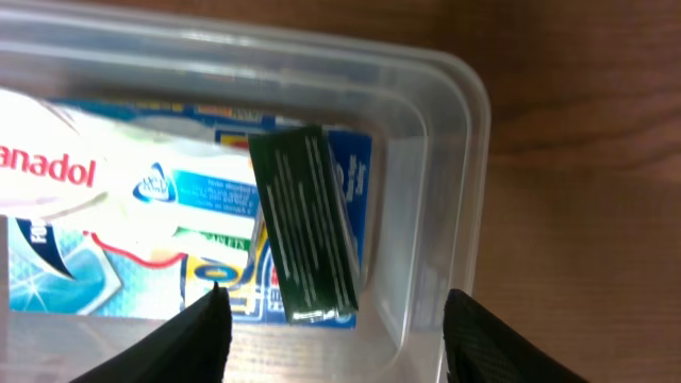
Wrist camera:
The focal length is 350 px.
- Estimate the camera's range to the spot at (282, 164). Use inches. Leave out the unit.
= 6.6
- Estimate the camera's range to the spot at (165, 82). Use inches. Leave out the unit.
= 7.5
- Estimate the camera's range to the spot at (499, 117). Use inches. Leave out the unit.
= 8.2
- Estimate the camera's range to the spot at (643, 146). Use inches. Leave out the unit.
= 8.6
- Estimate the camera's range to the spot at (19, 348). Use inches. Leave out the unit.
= 7.9
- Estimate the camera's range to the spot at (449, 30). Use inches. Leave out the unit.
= 7.9
